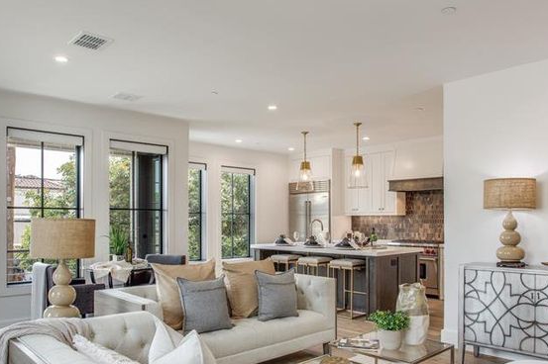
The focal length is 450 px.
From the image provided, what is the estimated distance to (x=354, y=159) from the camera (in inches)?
252

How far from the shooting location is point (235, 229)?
8.58 meters

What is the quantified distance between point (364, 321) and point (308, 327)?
1993mm

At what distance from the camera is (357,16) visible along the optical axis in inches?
126

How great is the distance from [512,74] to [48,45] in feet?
13.3

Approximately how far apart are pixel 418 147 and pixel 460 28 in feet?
15.5

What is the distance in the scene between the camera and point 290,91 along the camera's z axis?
5004mm

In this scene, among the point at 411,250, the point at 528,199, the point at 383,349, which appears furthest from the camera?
the point at 411,250

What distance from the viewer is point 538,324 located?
362 centimetres

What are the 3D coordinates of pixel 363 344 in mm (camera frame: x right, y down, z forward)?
(600, 1108, 3005)

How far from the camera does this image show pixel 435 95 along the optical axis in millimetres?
5243

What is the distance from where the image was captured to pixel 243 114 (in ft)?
19.8

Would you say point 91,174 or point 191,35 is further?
point 91,174

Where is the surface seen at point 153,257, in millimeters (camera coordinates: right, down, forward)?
(-1471, 922, 5295)

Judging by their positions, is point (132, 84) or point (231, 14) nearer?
point (231, 14)

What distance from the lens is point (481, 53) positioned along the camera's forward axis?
156 inches

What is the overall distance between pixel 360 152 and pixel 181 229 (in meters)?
4.10

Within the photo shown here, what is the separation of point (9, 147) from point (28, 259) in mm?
1314

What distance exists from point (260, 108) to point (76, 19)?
2874mm

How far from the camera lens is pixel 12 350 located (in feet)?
6.26

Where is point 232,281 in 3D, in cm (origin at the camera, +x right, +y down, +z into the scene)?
(-36, 85, 373)

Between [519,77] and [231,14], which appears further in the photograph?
[519,77]

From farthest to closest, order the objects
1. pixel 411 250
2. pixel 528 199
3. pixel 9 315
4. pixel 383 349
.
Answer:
1. pixel 411 250
2. pixel 9 315
3. pixel 528 199
4. pixel 383 349
